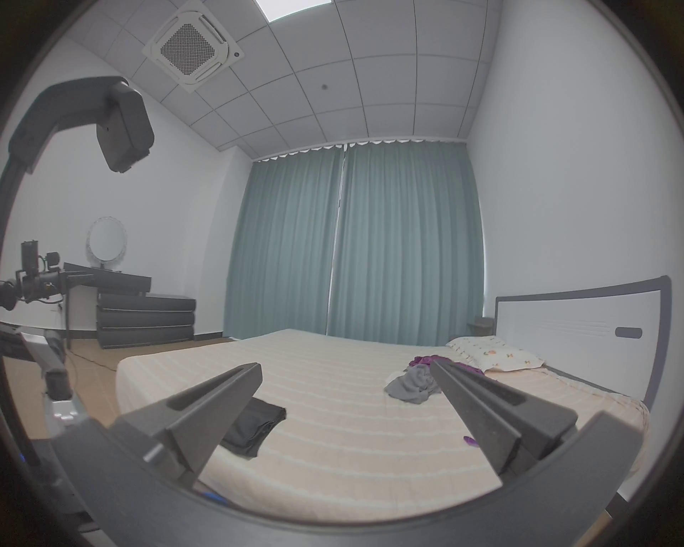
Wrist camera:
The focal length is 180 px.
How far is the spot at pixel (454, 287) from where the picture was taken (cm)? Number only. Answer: 176.0
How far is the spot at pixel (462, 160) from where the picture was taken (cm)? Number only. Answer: 186.6
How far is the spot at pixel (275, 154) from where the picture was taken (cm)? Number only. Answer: 262.5
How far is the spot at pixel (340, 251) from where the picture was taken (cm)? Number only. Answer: 212.0
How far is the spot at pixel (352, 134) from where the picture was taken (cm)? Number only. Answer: 215.5
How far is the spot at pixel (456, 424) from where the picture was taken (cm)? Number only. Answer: 41.4
